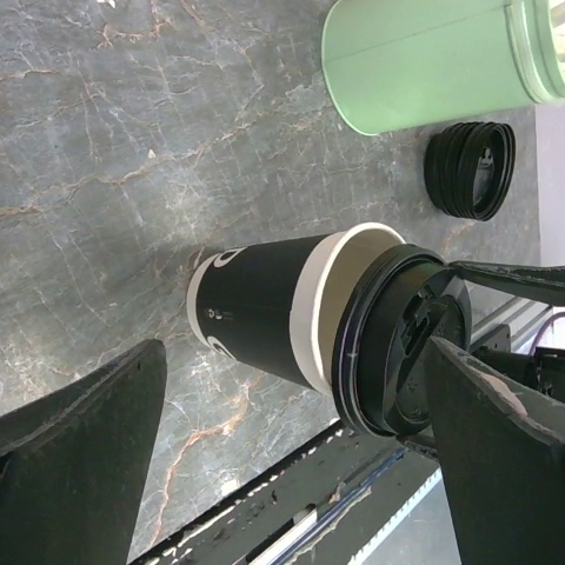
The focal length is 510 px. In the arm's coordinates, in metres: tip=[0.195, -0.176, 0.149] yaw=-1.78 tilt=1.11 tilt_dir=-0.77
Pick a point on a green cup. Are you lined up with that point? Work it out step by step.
Green cup: at (431, 61)
Spot straight below the gripper: (78, 320)
Offset right in the picture ≈ 0.187 m
Offset up in the picture ≈ 0.156 m
Picture right, in the arm's axes = (cos(yaw), sin(yaw)) = (cos(-1.78), sin(-1.78)) = (-0.208, -0.978)
Picture up, in the arm's axes = (-sin(yaw), cos(yaw)) = (0.978, -0.208)
Move = offset right × picture right + offset up × picture up = 0.187 × (-0.208, -0.978) + 0.156 × (0.978, -0.208) = (0.114, -0.215) m
New position = tip + move = (0.195, -0.176) + (0.114, -0.215) = (0.309, -0.391) m
Distance to move = √(0.114² + (-0.215)²) = 0.243 m
Lined up (within 0.02 m)? 0.243 ≥ 0.02, so no
